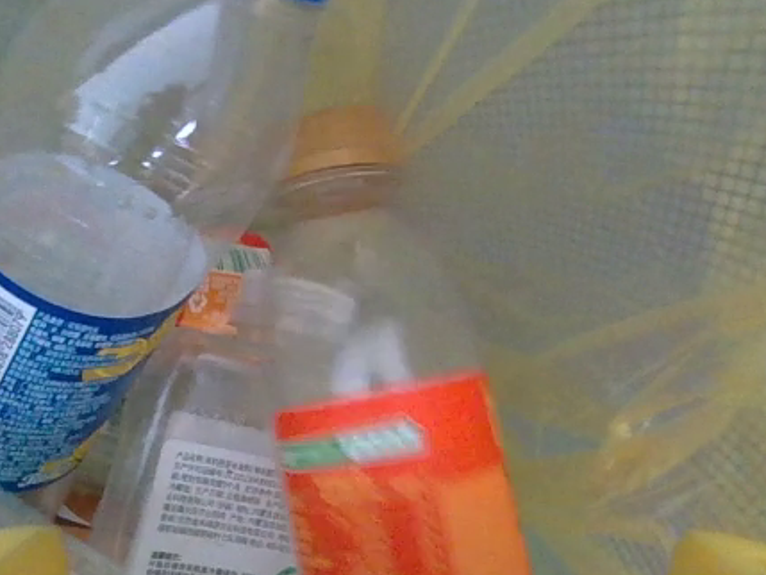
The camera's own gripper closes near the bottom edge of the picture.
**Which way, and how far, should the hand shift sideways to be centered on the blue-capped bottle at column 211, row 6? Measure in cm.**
3 centimetres left

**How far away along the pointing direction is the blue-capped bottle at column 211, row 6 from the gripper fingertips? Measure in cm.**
8 centimetres

